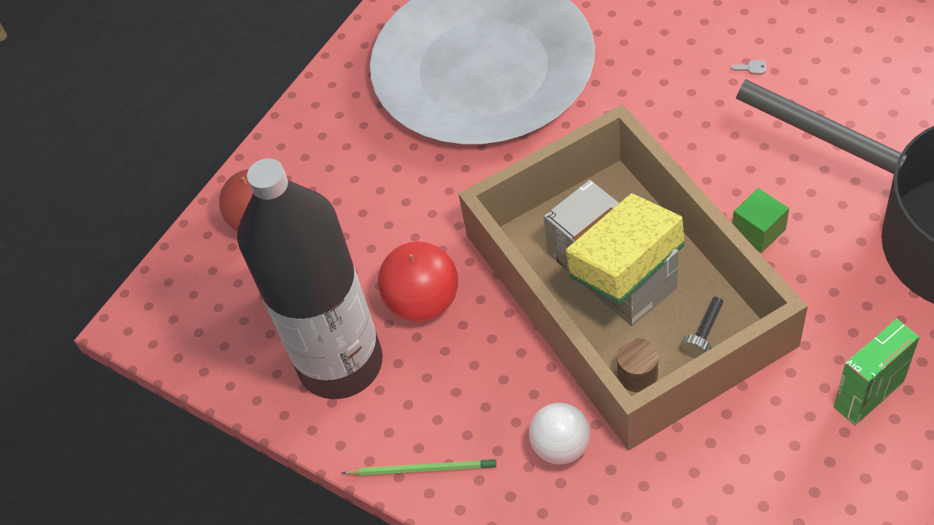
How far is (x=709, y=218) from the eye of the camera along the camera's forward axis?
126.3cm

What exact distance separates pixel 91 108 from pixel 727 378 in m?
1.73

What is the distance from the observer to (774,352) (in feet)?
4.05

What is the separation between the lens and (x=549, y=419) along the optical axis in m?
1.18

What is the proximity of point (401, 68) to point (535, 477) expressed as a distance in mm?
534

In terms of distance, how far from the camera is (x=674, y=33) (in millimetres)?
1498

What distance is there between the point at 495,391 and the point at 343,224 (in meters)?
0.27

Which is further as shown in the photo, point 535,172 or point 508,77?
point 508,77

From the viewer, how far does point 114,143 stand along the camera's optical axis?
2.51 metres

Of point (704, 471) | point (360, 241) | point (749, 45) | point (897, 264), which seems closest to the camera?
point (704, 471)

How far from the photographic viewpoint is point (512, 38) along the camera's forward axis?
1517 mm

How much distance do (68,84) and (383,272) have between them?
61.30 inches

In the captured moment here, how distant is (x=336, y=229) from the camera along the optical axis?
110.7cm

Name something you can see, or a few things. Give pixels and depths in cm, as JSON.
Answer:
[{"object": "sponge", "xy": [625, 248], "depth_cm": 121.5}, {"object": "bolt", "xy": [703, 332], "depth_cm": 125.2}]

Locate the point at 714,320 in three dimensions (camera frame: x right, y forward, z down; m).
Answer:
(0.241, 1.264, 0.057)

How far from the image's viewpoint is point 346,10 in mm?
2643

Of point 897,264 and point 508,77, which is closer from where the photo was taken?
point 897,264

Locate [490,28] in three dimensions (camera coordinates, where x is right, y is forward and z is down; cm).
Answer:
(2.8, 152.9, -27.6)
